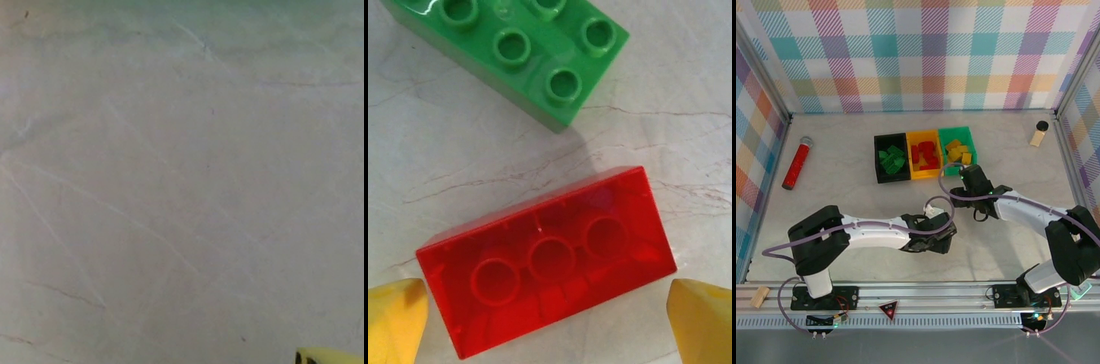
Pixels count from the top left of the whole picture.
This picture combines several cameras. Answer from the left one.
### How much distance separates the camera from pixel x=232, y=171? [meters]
0.155

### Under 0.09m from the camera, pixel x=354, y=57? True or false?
False.

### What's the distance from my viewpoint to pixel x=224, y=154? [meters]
0.156

